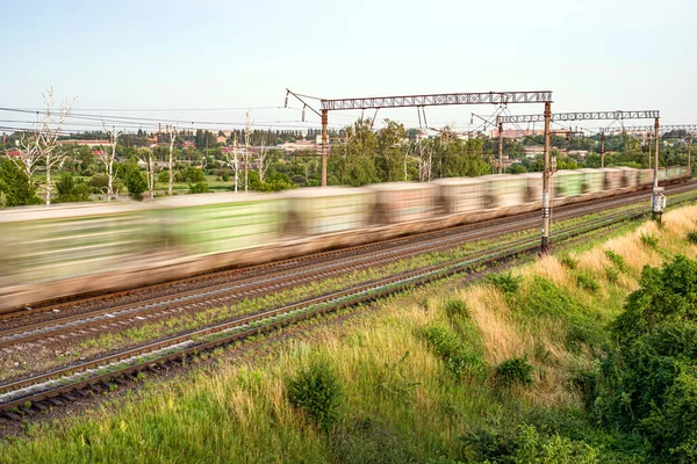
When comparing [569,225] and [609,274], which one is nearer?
[609,274]

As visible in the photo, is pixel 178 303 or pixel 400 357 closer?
pixel 400 357

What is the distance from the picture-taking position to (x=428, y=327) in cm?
1259

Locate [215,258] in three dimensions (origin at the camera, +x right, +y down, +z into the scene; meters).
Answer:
(-4.42, 0.87, 19.83)

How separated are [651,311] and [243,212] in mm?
13369

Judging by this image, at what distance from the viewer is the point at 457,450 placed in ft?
24.6

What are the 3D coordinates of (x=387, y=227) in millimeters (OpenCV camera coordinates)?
(1798, -188, 27562)

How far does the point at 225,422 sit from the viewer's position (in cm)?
793

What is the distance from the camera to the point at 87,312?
50.3 feet

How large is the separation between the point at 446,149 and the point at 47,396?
6404 cm

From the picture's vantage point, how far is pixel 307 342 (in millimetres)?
12703

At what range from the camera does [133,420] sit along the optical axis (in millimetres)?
8109

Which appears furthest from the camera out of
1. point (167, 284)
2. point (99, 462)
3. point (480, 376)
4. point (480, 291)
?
point (167, 284)

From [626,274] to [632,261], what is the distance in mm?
1882

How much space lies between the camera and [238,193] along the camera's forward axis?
72.1ft

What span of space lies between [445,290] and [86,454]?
1238cm

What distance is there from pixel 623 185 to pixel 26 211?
5295 cm

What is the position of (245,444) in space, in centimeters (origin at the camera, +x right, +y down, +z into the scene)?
(-130, 269, 752)

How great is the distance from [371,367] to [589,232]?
23.9 m

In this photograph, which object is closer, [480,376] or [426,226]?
[480,376]

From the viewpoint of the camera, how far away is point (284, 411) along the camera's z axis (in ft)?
28.1

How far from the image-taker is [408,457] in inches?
292

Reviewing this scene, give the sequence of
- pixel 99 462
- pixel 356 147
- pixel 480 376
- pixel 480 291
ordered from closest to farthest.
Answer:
pixel 99 462 < pixel 480 376 < pixel 480 291 < pixel 356 147
